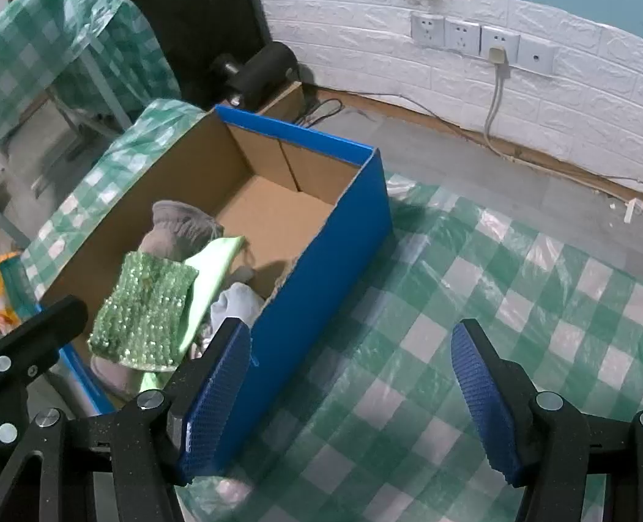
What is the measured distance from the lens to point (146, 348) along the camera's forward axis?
0.287 m

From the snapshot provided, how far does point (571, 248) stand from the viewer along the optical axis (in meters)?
0.306

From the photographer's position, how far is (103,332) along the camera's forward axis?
0.903 feet

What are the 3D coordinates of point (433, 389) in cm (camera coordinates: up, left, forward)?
(-10.9, -9.2, 29.5)

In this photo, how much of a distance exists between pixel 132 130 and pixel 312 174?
401 mm

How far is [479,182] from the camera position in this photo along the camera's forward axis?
2.761 feet

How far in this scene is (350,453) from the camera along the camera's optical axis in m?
0.278

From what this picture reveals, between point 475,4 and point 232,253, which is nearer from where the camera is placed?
point 232,253

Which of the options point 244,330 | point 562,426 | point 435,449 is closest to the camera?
point 562,426

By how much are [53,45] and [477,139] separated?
38.48 inches

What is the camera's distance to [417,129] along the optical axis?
0.964 metres

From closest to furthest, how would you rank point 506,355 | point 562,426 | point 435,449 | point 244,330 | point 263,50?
point 562,426 < point 244,330 < point 435,449 < point 506,355 < point 263,50

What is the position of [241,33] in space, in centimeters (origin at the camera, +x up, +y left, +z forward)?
(65.6, 24.7, 94.0)

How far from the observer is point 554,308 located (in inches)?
11.75

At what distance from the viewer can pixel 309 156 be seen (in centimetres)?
36.2

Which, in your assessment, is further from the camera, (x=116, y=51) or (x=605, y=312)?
(x=116, y=51)

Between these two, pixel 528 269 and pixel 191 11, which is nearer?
pixel 528 269

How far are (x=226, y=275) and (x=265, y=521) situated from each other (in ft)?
0.729

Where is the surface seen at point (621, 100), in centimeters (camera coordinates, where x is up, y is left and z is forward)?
(31.6, -60.5, 53.3)

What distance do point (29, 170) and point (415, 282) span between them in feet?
6.563

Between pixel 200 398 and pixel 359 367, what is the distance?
0.787ft

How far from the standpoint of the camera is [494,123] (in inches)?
32.07

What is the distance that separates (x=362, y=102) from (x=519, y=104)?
0.469 meters
